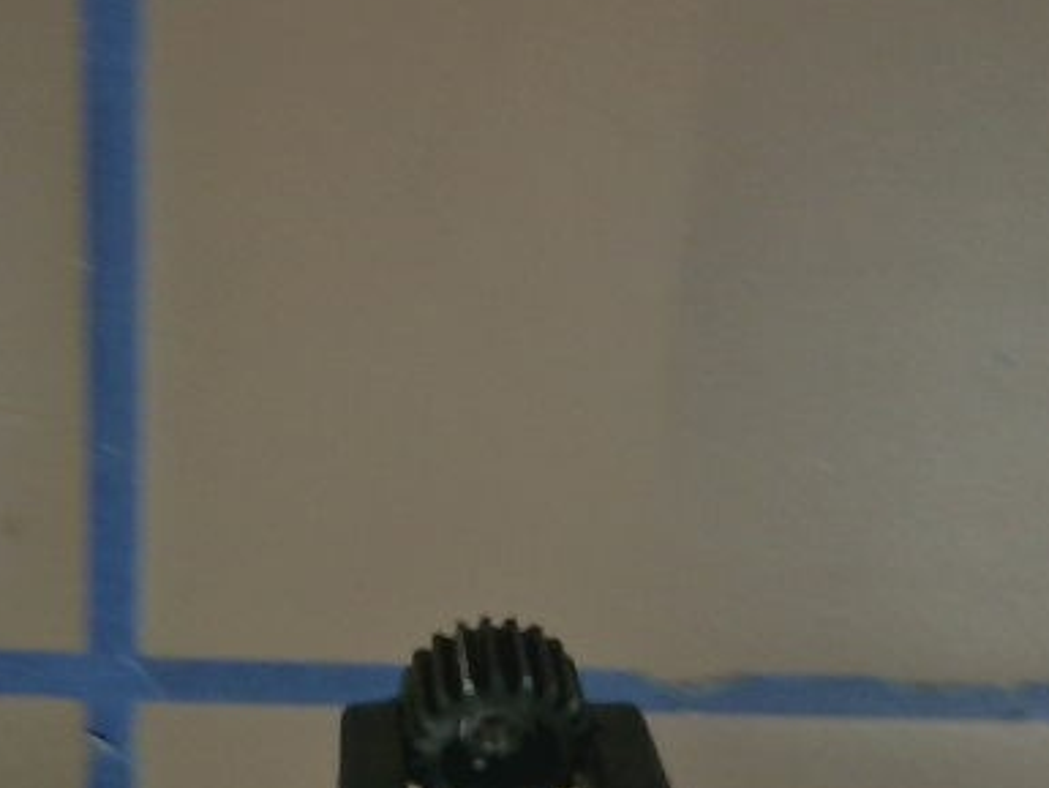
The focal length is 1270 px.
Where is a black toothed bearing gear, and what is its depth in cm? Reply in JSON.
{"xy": [491, 702], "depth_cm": 13.7}
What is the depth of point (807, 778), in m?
0.272
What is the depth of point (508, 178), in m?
0.227
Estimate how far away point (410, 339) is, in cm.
23.4
